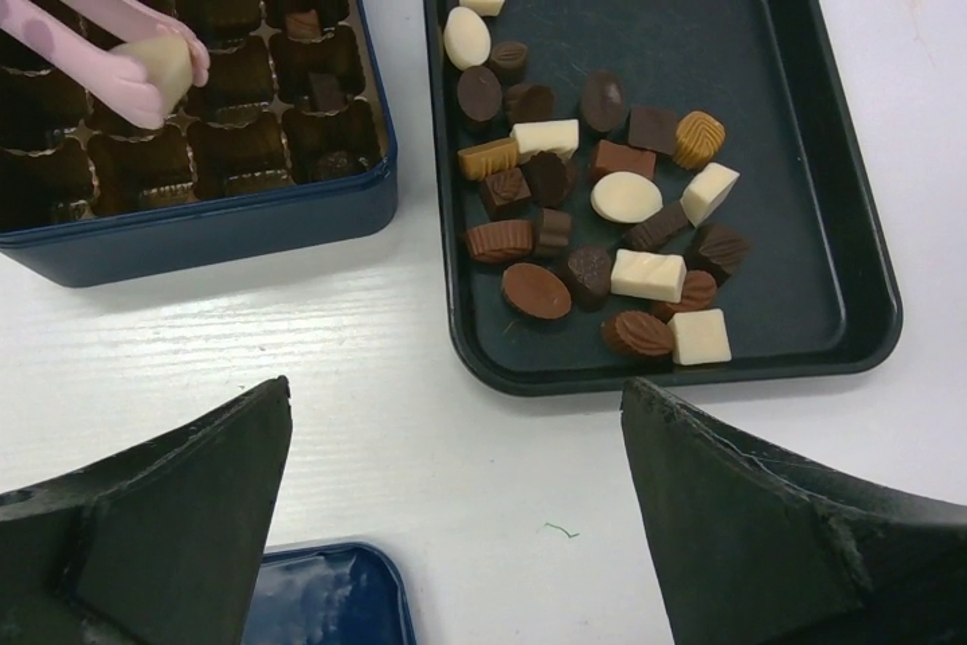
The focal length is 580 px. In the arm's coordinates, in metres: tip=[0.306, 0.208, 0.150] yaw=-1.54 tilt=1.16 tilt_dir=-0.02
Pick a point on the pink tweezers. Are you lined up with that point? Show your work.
Pink tweezers: pixel (109, 74)
Where the gripper would land, going straight down: (422, 435)
Gap right in the image ~ -0.116 m
Gap up in the image ~ 0.110 m
Image right, in the arm's axes = (cos(yaw), sin(yaw)) = (cos(-1.54), sin(-1.54)) = (0.031, -1.000)
Image up, in the arm's axes = (-sin(yaw), cos(yaw)) = (1.000, 0.031)
Move = gap right * image right + gap up * image up = -0.116 * (0.031, -1.000) + 0.110 * (1.000, 0.031) = (0.106, 0.119) m
Goal = tip + move = (0.306, 0.208) + (0.106, 0.119) = (0.412, 0.327) m
Distance to move = sqrt(0.106**2 + 0.119**2) = 0.159 m
Lined up (within 0.02 m)? 0.159 >= 0.02, so no
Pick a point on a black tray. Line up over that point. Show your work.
Black tray: pixel (729, 59)
Where the gripper would land, going straight down: (422, 435)
Gap right in the image ~ 0.188 m
Gap up in the image ~ 0.234 m
Image right, in the arm's axes = (cos(yaw), sin(yaw)) = (cos(-1.54), sin(-1.54)) = (0.031, -1.000)
Image up, in the arm's axes = (-sin(yaw), cos(yaw)) = (1.000, 0.031)
Move = gap right * image right + gap up * image up = 0.188 * (0.031, -1.000) + 0.234 * (1.000, 0.031) = (0.240, -0.181) m
Goal = tip + move = (0.306, 0.208) + (0.240, -0.181) = (0.546, 0.027) m
Distance to move = sqrt(0.240**2 + (-0.181)**2) = 0.301 m
Already lined up (within 0.02 m)? 0.301 >= 0.02, so no
